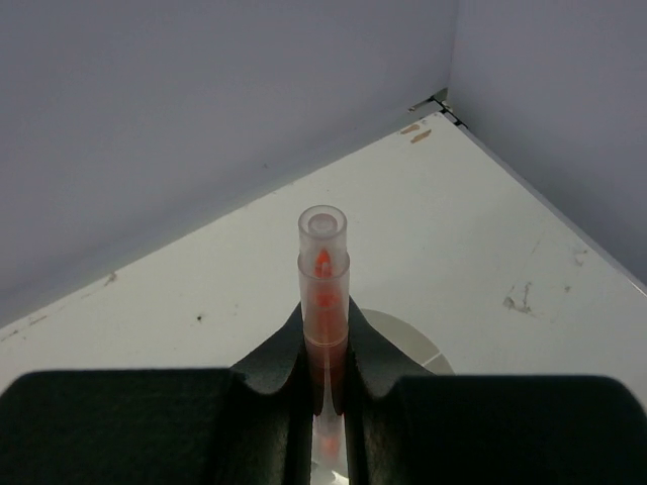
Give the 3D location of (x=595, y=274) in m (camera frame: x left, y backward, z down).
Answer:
(-0.248, -0.368, 0.024)

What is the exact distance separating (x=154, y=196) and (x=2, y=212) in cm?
13.7

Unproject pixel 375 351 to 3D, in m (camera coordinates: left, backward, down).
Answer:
(-0.010, -0.090, 0.023)

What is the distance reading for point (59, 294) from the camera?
17.57 inches

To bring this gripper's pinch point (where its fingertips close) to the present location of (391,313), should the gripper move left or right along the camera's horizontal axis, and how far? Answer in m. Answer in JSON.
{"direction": "right", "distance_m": 0.058}

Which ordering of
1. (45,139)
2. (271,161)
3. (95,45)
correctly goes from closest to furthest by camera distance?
(95,45)
(45,139)
(271,161)

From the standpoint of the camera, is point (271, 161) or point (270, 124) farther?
point (271, 161)

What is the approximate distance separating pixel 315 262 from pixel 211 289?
0.361 meters

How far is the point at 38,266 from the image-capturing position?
436mm

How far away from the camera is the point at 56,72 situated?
31.6 cm

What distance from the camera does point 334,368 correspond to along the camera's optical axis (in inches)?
3.78

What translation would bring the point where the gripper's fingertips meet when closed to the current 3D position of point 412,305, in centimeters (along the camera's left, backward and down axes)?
(-7.8, -22.8, 3.6)

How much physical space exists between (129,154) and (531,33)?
41.6 centimetres

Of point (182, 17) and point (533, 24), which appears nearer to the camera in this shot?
point (182, 17)

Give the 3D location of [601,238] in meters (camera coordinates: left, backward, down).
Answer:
(-0.280, -0.409, -0.010)

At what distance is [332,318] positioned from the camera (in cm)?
8.9

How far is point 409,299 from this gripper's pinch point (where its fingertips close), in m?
0.246

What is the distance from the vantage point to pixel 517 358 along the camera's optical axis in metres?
0.338

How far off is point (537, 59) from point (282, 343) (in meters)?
0.426

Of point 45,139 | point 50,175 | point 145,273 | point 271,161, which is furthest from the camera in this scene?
point 271,161

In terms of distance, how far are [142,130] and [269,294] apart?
0.203 meters

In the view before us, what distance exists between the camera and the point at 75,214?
1.357 ft

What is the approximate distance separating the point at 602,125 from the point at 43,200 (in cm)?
53.7

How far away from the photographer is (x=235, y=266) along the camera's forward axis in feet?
1.406

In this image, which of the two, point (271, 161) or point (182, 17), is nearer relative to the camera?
point (182, 17)

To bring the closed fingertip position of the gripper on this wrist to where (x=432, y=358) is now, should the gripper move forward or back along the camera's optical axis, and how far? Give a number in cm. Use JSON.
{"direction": "forward", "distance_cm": 10.5}

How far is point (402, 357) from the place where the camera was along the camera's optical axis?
8.8cm
